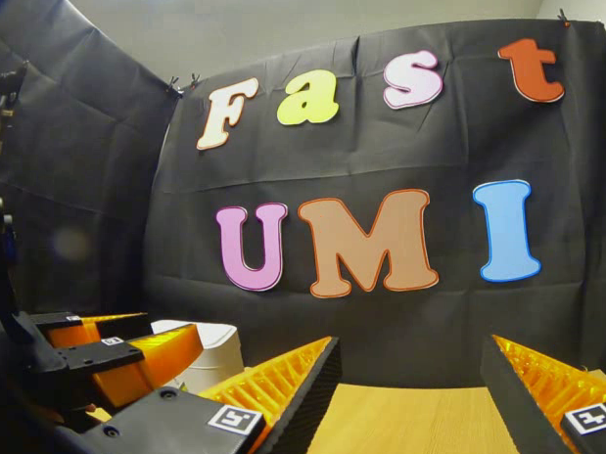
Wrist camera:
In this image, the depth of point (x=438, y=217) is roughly 746 mm.
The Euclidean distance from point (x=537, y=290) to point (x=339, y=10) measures 2285 mm.
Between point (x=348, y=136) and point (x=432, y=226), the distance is 396 mm.
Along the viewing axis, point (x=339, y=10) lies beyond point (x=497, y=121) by 1078 mm.
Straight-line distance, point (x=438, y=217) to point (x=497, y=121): 358 mm.
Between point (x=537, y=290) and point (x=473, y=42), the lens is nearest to point (x=537, y=290).
